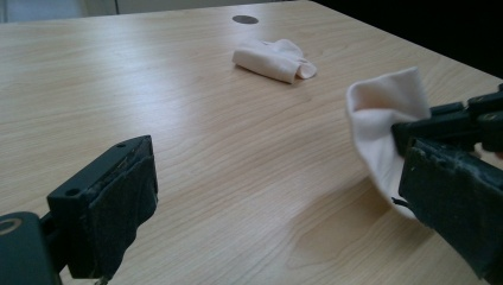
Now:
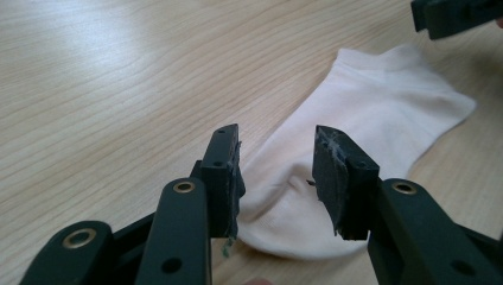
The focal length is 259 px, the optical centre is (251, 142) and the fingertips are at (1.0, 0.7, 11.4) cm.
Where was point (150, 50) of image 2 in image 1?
[190, 137]
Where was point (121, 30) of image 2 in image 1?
[171, 119]
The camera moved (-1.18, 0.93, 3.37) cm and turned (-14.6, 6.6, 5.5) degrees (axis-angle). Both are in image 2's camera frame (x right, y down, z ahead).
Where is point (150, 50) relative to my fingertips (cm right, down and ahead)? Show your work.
In image 1: (190, 137)
Lens distortion: small
Corrected for the turn = (190, 137) rotated by (14.6, -6.6, -5.5) degrees = (151, 76)
Parallax in y = 76 − 50 = 26 px
Pixels from centre = 76 − 142 = -66 px
Depth = (focal length × move down − pixels from centre × move ahead) / parallax = (259 × 0.93 − (-66) × 3.37) / 26 = (240.87 − (-222.42)) / 26 = 463.29 / 26 = 17.8 cm
Right of the camera = (x − centre x) × depth / focal length = (150 − 251) × 17.8 / 259 = -6.9 cm
Down from the camera = (y − centre y) × depth / focal length = (50 − 142) × 17.8 / 259 = -6.3 cm
From the fingertips = (right, down, depth) − fingertips = (-6.9, -6.3, 17.8) − (1.0, 0.7, 11.4) = (-7.9, -7.0, 6.4) cm
Between the fingers? no
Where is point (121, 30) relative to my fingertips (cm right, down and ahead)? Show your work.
In image 1: (171, 119)
Lens distortion: small
Corrected for the turn = (171, 119) rotated by (14.6, -6.6, -5.5) degrees = (126, 57)
Parallax in y = 57 − 30 = 27 px
Pixels from centre = 57 − 142 = -85 px
Depth = (focal length × move down − pixels from centre × move ahead) / parallax = (259 × 0.93 − (-85) × 3.37) / 27 = (240.87 − (-286.45)) / 27 = 527.32 / 27 = 19.5 cm
Right of the camera ≈ -9.9 cm
Down from the camera ≈ -8.6 cm
From the fingertips = (right, down, depth) − fingertips = (-9.9, -8.6, 19.5) − (1.0, 0.7, 11.4) = (-10.9, -9.3, 8.1) cm
Between the fingers? no
